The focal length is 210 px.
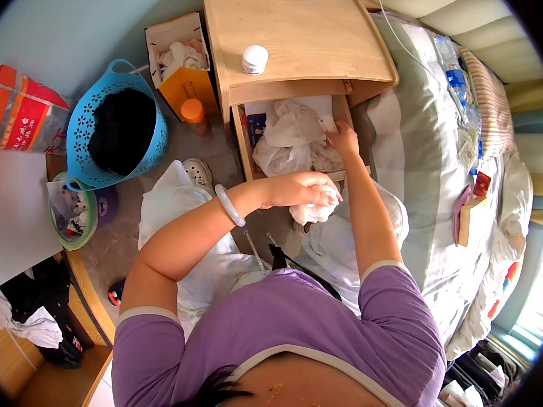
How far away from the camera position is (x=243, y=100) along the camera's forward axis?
20.22 inches

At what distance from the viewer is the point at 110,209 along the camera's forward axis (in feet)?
2.242

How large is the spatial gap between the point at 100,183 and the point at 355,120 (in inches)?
32.35

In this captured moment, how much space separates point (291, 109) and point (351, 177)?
273mm

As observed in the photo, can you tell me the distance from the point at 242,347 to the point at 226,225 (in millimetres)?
162

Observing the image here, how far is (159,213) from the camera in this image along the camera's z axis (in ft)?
0.953

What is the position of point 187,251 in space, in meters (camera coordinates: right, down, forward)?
(-0.111, 0.064, 0.256)

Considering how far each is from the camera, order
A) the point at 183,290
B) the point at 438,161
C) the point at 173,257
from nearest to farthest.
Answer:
the point at 173,257, the point at 183,290, the point at 438,161

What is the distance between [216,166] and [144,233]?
1.696 ft

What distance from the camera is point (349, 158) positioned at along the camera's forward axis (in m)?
0.417

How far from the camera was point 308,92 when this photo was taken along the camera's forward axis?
0.523 m

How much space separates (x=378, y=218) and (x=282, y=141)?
33.2 cm

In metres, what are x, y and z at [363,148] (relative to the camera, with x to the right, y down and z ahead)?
(0.294, -0.172, 0.599)

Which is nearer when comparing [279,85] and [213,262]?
[213,262]

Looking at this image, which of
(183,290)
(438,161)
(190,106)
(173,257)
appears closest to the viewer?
(173,257)

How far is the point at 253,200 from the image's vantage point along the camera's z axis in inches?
10.71

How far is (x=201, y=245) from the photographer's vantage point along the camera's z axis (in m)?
0.266

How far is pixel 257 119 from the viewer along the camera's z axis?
1.987 feet

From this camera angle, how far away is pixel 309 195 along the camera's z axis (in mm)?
270

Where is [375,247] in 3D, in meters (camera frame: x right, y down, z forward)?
(0.175, 0.072, 0.312)

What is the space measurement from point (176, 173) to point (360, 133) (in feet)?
1.795

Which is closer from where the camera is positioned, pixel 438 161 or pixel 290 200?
pixel 290 200
